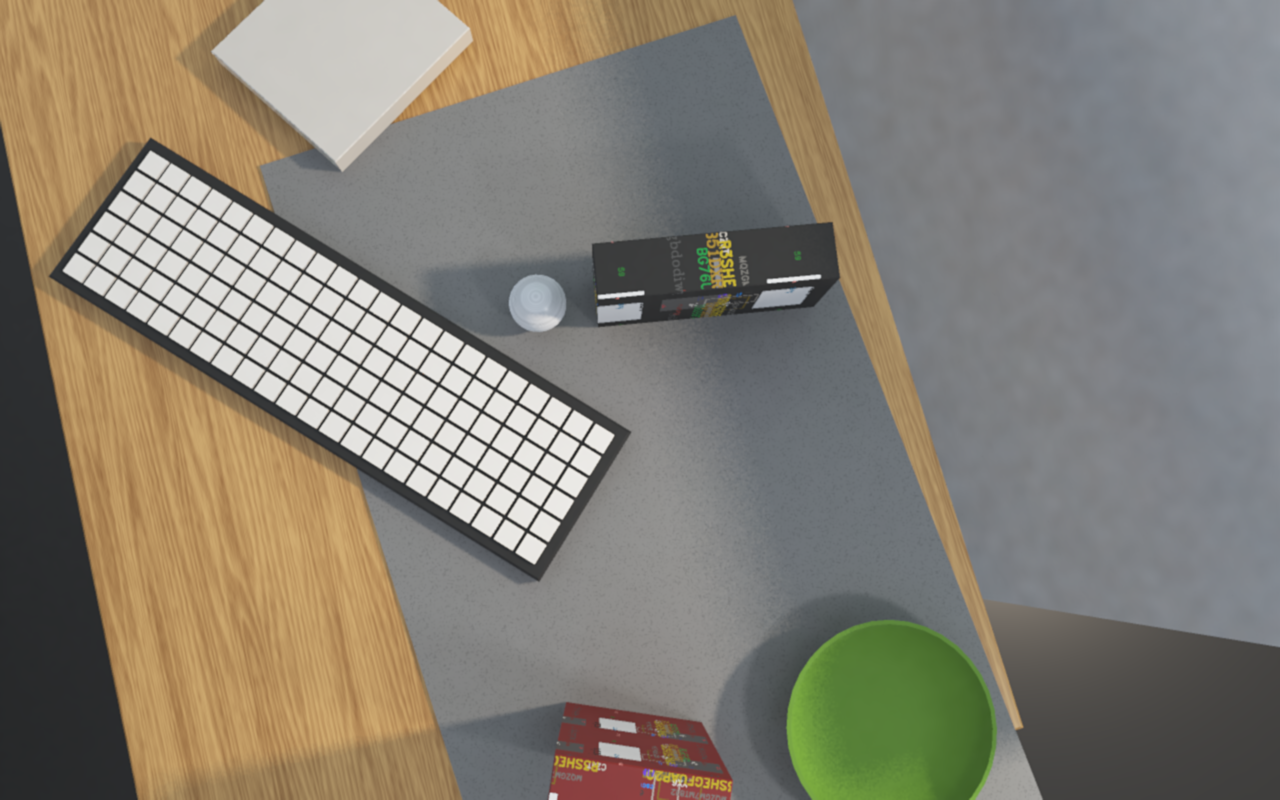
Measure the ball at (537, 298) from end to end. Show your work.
Real span ≈ 4.1 cm
Endpoints: (537, 275), (537, 331)
Span in the image = 331 − 275 = 56 px
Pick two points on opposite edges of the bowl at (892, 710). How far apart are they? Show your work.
Real span ≈ 14.6 cm
Endpoints: (788, 710), (994, 710)
Span in the image = 994 − 788 = 206 px
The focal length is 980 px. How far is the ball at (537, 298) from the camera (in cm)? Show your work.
Depth = focal length × real span / span in the image = 980 × 4.1 / 56 = 71.7 cm
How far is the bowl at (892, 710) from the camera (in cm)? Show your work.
Depth = focal length × real span / span in the image = 980 × 14.6 / 206 = 69.5 cm
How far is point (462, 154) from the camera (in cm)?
77.4
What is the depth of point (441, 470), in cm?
72.5
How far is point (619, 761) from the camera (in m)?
0.551
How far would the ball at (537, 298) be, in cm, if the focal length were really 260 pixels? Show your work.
Depth = focal length × real span / span in the image = 260 × 4.1 / 56 = 19.0 cm
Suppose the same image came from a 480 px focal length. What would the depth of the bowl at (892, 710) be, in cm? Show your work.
Depth = focal length × real span / span in the image = 480 × 14.6 / 206 = 34.0 cm
